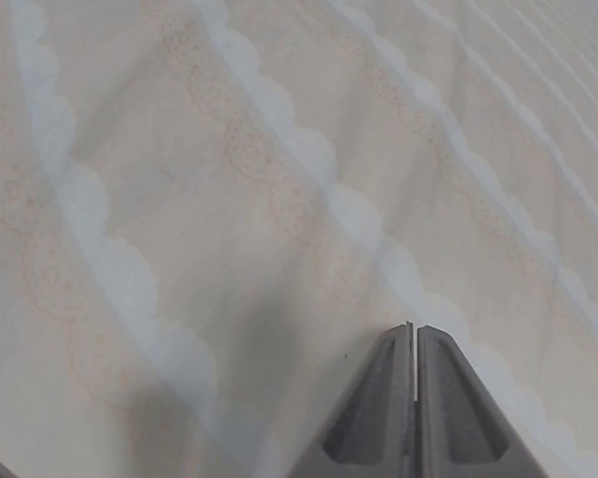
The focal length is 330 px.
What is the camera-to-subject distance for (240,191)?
0.120 meters

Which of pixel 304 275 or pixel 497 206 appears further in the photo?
pixel 497 206

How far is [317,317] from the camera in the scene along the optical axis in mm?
114

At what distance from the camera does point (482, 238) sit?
140mm

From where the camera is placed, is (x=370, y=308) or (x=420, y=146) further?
(x=420, y=146)

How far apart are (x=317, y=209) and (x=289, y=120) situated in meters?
0.039

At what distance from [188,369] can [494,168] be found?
0.166 metres

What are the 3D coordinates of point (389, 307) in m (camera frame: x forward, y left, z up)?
(0.121, -0.032, -0.026)

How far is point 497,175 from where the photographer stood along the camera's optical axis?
15.5 cm

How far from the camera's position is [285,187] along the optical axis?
125 mm

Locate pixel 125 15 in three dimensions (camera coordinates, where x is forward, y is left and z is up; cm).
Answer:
(12.6, 8.4, 9.0)

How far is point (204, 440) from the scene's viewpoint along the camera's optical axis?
0.096 m

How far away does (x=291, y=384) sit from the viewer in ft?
0.348

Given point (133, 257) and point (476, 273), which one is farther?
point (476, 273)

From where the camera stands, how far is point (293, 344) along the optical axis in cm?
11.0

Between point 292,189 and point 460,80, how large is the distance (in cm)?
13.5

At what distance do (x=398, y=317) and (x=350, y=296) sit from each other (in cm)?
2.0

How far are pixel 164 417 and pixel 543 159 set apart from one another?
0.231 metres

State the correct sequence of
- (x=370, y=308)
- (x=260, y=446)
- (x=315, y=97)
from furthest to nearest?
(x=315, y=97) > (x=370, y=308) > (x=260, y=446)

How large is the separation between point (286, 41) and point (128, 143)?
86 mm

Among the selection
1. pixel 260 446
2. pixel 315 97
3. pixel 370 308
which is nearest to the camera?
pixel 260 446

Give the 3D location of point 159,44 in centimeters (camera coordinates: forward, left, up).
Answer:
(12.7, 6.3, 7.6)

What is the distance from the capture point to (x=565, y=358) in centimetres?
12.9
